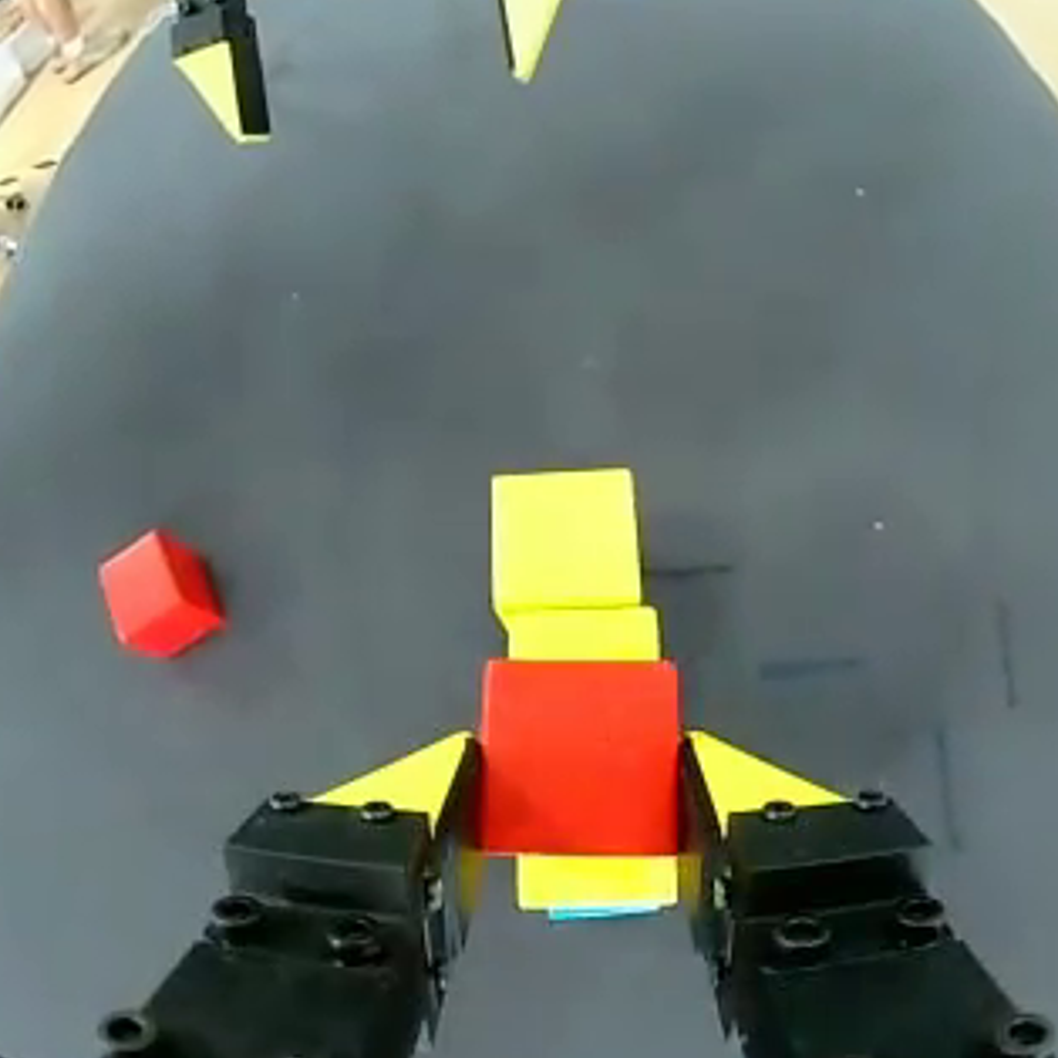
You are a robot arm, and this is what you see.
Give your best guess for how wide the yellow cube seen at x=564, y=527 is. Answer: about 29 millimetres
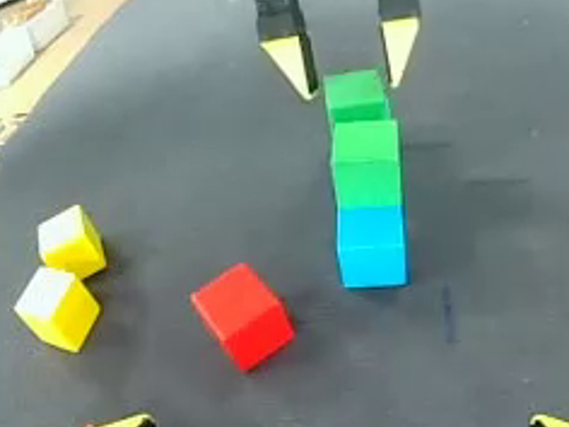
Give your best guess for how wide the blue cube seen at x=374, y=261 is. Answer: about 29 millimetres
